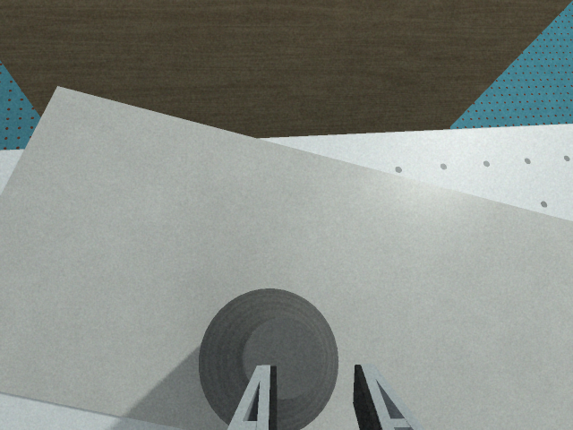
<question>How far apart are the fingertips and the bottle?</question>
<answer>44 mm in a straight line.</answer>
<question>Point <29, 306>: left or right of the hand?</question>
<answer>Left, judging by the image.</answer>
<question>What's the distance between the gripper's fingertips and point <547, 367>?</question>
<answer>Estimated at 291 mm.</answer>
